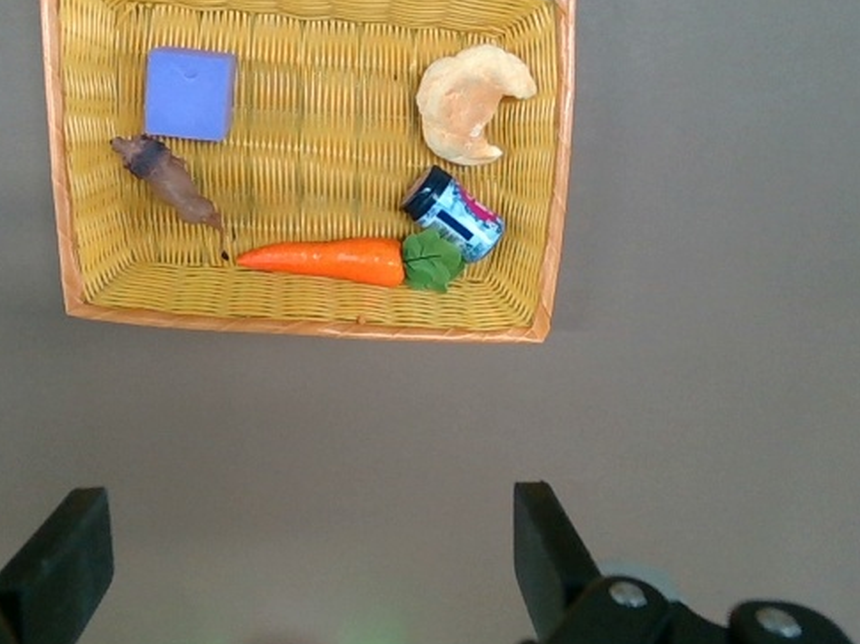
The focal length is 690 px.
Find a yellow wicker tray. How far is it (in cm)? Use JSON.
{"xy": [334, 41], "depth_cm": 56.6}
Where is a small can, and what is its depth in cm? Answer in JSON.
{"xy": [437, 201], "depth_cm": 55.3}
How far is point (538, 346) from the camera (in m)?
0.63
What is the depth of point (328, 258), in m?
0.58
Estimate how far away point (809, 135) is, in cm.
59.5
